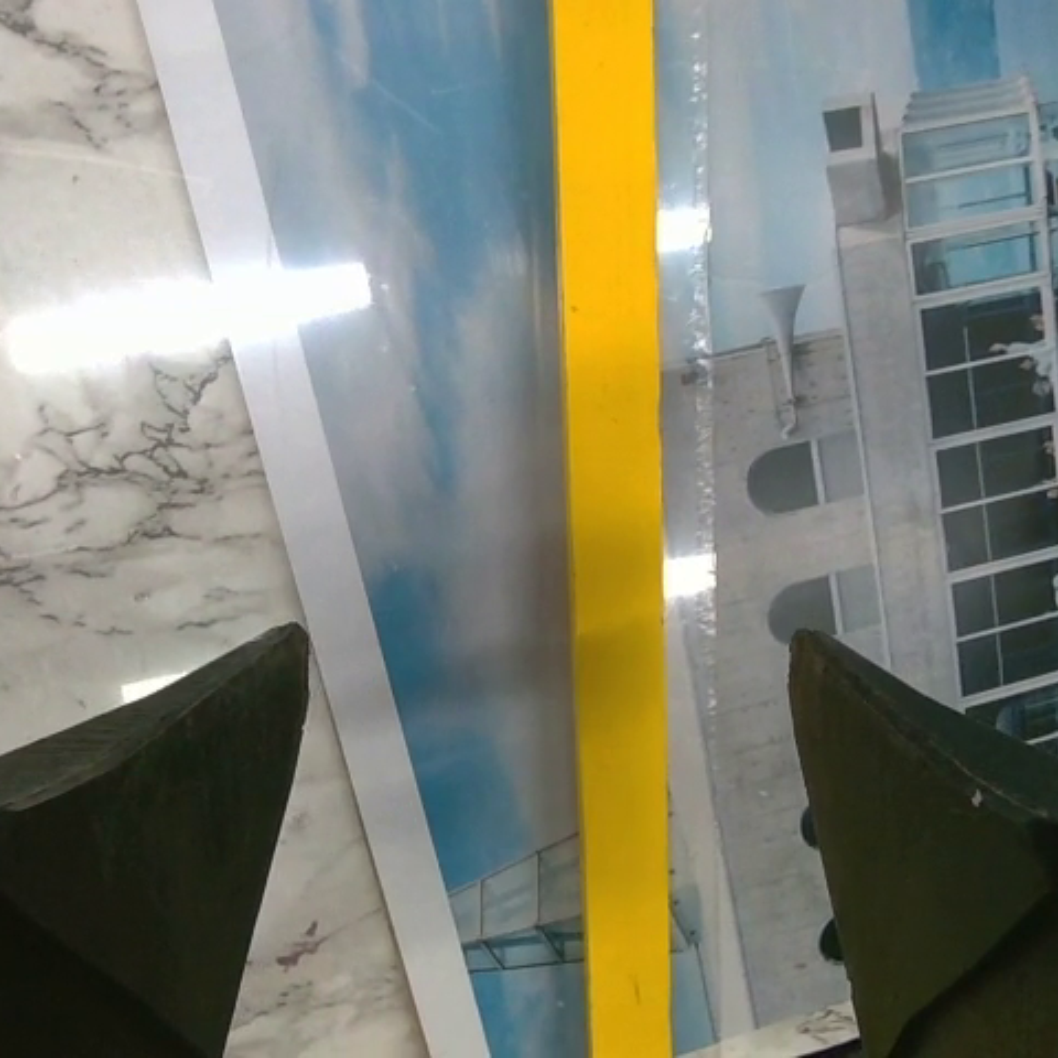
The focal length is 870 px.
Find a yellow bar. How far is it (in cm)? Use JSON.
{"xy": [602, 38], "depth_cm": 17.0}
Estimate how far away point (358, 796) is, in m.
0.210
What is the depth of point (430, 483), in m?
0.199
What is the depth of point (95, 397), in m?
0.186
